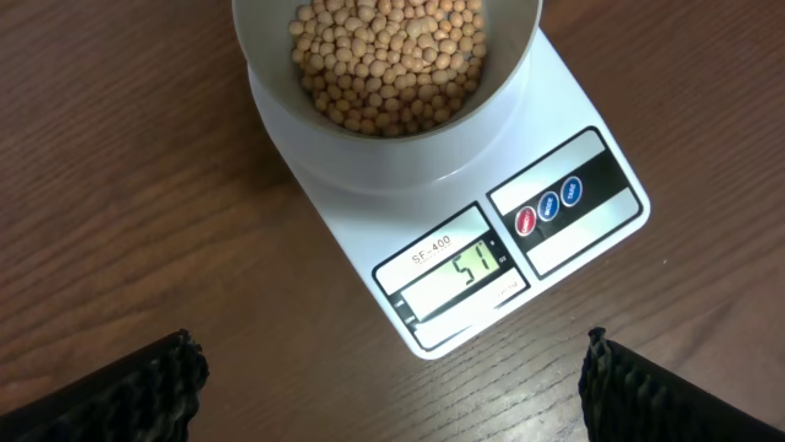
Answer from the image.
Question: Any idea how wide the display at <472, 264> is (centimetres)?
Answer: Probably around 1.7 cm.

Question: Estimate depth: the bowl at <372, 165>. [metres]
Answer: Close to 0.172 m.

